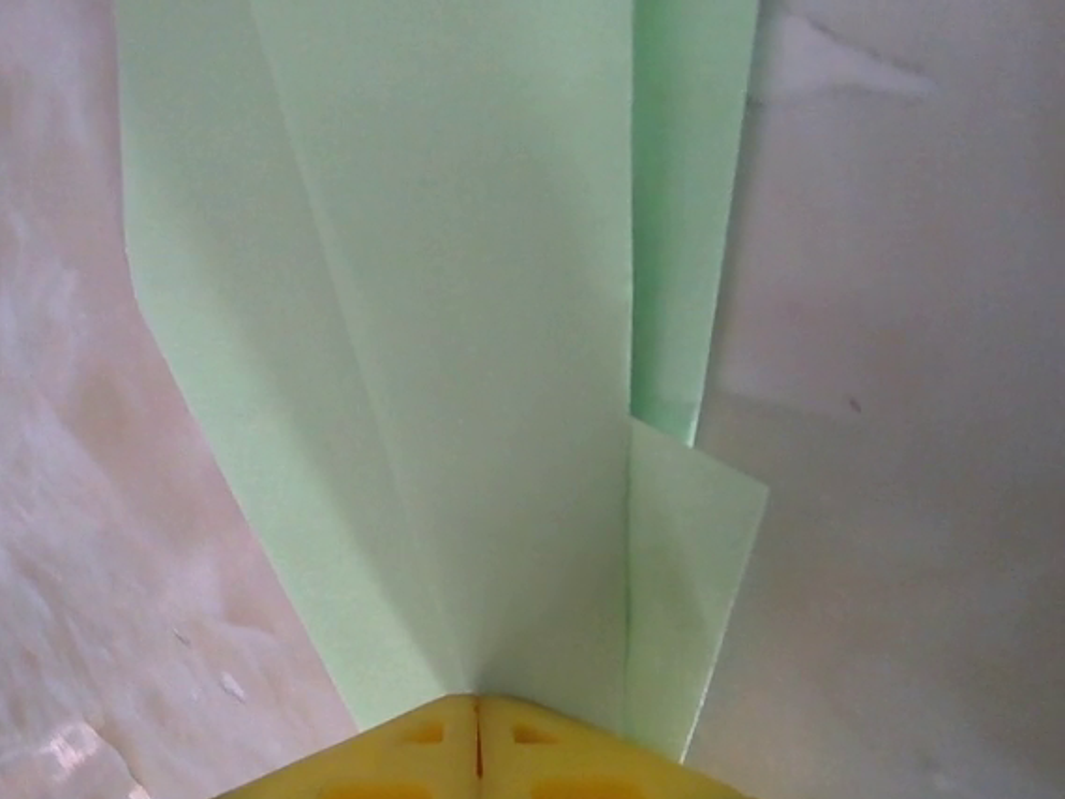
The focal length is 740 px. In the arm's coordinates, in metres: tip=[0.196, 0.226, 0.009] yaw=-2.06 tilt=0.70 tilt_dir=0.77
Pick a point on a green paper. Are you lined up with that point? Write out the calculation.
Green paper: pixel (693, 509)
Where the gripper would land if lowered vertically: (486, 727)
Error right in the picture ~ 0.025 m
Error up in the picture ~ 0.035 m
Picture right, in the arm's axes = (cos(yaw), sin(yaw)) = (cos(-2.06), sin(-2.06)) = (-0.470, -0.883)
Picture up, in the arm's axes = (-sin(yaw), cos(yaw)) = (0.883, -0.470)
Move = error right * picture right + error up * picture up = 0.025 * (-0.470, -0.883) + 0.035 * (0.883, -0.470) = (0.019, -0.039) m
Target = tip + move = (0.196, 0.226) + (0.019, -0.039) = (0.215, 0.187) m
Length of the move = sqrt(0.019**2 + (-0.039)**2) = 0.043 m
Lined up (within 0.02 m)? 0.043 >= 0.02, so no
